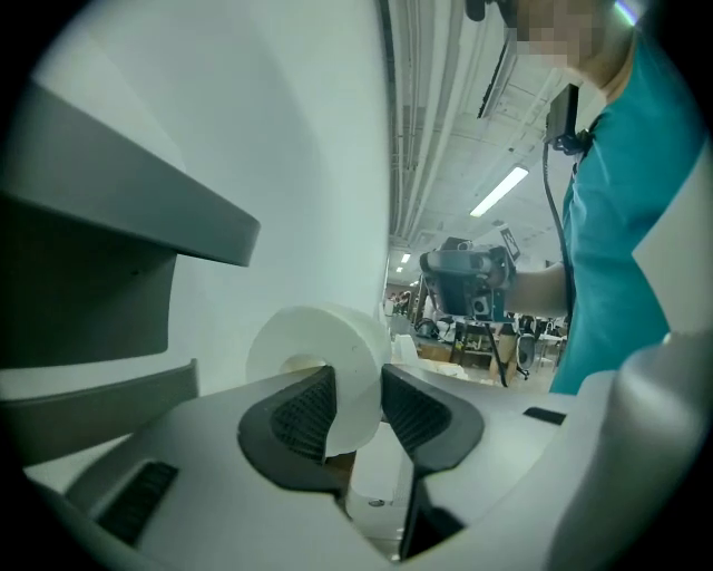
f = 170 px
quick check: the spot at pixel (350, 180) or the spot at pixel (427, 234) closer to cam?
The spot at pixel (350, 180)
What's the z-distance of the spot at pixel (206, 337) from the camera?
12.4 centimetres
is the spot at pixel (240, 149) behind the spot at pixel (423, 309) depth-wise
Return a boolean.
False
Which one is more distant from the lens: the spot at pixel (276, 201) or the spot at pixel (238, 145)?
The spot at pixel (276, 201)
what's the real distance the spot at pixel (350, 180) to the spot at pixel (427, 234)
353.2 centimetres
